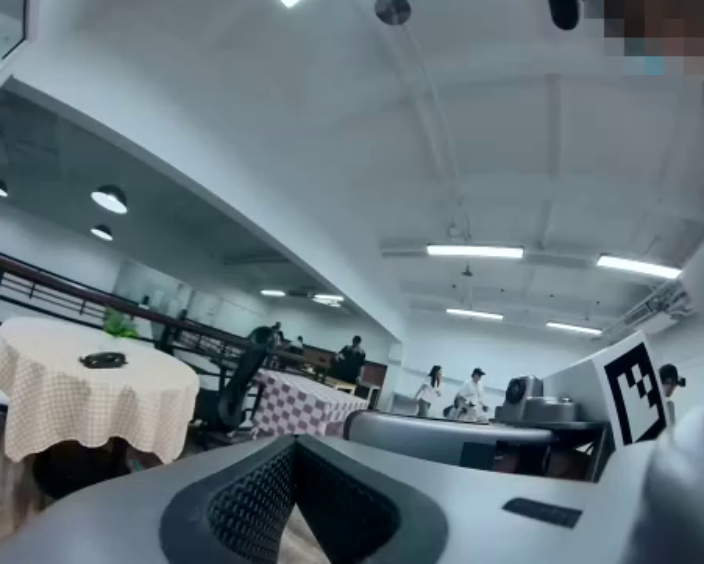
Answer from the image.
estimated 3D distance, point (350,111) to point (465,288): 14.2 ft
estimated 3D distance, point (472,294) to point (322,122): 15.6 ft
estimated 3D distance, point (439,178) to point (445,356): 14.4 ft
